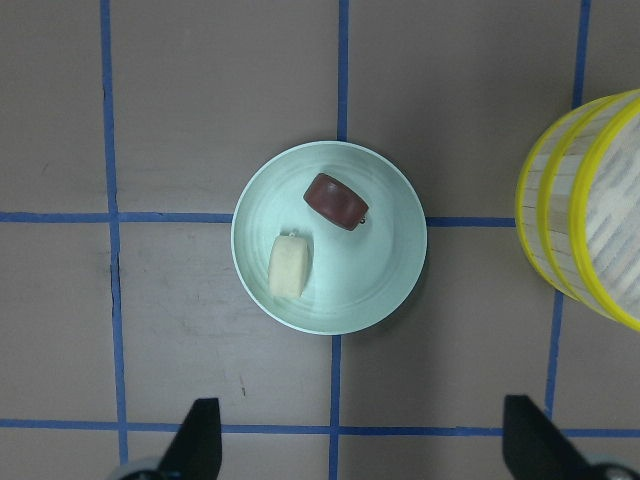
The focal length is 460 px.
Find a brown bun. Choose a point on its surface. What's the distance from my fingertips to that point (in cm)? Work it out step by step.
Where the fingertips would meet: pixel (358, 407), depth ≈ 16.0 cm
Brown bun: pixel (336, 201), depth ≈ 44.9 cm
Forward = object depth − fingertip depth = 44.9 − 16.0 = 28.9 cm
Right of the fingertips ≈ 0.0 cm
Down from the fingertips ≈ -9.5 cm
Distance = √(forward² + right² + down²) = √(28.9² + 0.0² + (-9.5)²) = 30.4 cm
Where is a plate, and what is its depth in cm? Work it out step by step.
Pixel: (380, 276)
Edges: (231, 238), (426, 238)
Size in the image = 426 − 231 = 195 px
Physical size ≈ 19.9 cm
Distance = focal length × physical size ÷ size in the image = 460 × 19.9 ÷ 195 = 46.9 cm
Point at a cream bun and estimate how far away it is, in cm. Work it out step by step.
Pixel: (287, 266)
Edges: (289, 235), (289, 299)
Size in the image = 299 − 235 = 64 px
Physical size ≈ 6.5 cm
Distance = focal length × physical size ÷ size in the image = 460 × 6.5 ÷ 64 = 46.7 cm
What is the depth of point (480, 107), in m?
0.48
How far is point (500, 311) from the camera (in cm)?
50.5
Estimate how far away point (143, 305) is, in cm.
50.8
